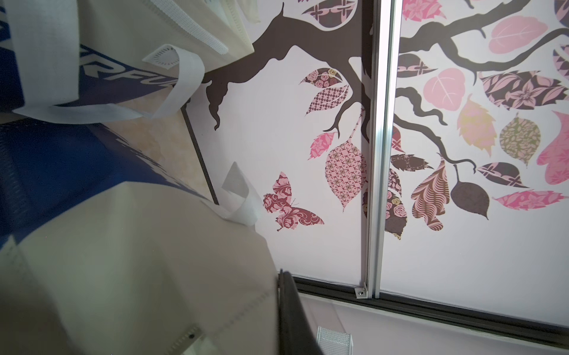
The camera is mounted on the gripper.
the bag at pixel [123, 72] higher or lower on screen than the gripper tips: higher
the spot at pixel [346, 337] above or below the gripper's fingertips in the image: below
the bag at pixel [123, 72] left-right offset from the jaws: left by 13.2cm
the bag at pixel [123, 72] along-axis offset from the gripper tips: 12.2cm
